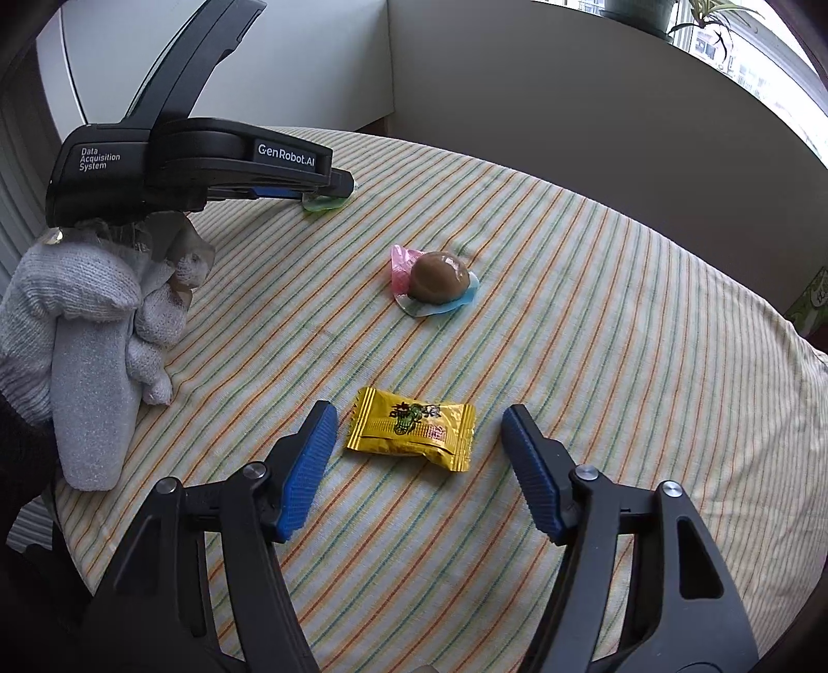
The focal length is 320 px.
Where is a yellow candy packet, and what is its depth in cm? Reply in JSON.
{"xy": [389, 424], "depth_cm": 11.3}
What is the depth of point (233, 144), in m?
0.082
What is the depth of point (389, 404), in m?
0.120
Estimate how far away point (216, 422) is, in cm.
11.5
